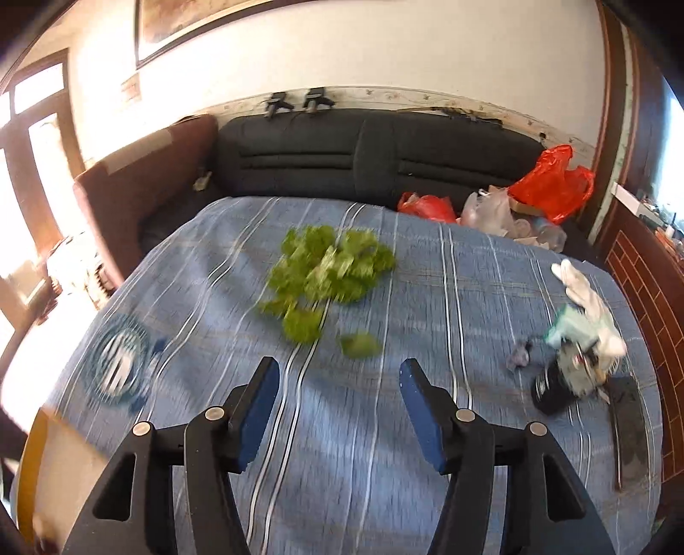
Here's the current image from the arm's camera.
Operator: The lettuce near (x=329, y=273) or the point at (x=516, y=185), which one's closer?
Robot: lettuce near (x=329, y=273)
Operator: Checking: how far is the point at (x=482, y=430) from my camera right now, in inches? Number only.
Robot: 2.6
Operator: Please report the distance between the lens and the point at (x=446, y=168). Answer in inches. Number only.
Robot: 39.5
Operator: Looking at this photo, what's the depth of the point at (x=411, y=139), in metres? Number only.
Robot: 0.981
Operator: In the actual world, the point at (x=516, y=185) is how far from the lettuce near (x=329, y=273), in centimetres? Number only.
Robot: 90.7
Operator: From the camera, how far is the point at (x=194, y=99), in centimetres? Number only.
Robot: 117.1
